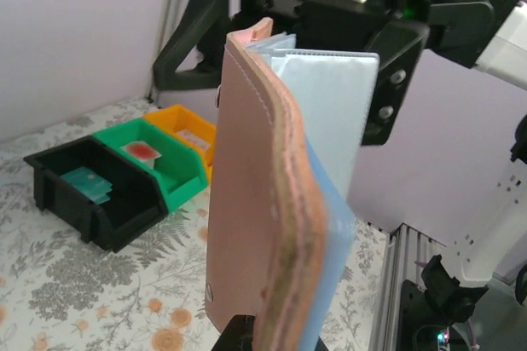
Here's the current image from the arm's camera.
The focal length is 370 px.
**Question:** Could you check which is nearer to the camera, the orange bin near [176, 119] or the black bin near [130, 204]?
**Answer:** The black bin

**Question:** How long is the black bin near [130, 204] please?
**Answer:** 187 millimetres

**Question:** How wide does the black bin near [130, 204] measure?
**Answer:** 130 millimetres

